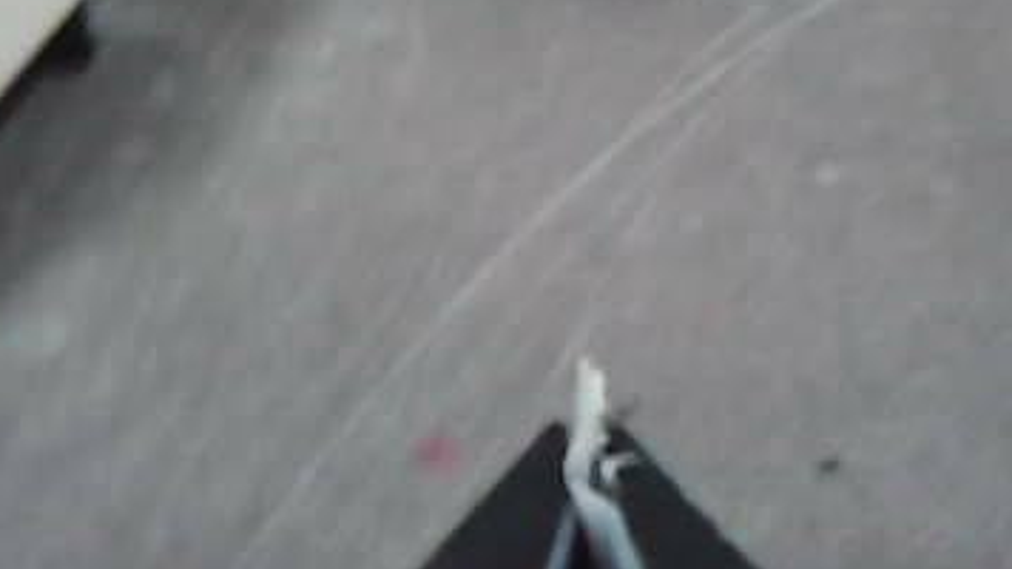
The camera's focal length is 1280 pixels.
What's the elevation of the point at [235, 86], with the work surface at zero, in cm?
0.0 cm
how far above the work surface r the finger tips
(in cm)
11.4 cm
